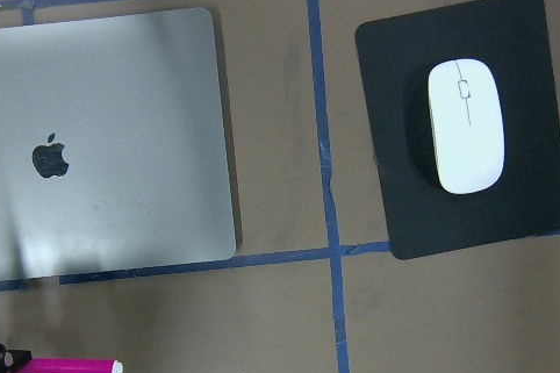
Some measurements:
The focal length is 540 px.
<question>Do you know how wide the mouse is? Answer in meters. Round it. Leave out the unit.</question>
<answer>0.06</answer>
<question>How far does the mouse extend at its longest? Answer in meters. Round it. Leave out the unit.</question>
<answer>0.11</answer>
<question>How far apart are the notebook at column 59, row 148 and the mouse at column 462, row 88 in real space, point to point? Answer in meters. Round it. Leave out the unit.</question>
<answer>0.35</answer>
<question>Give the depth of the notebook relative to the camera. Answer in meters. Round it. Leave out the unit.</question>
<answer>0.47</answer>
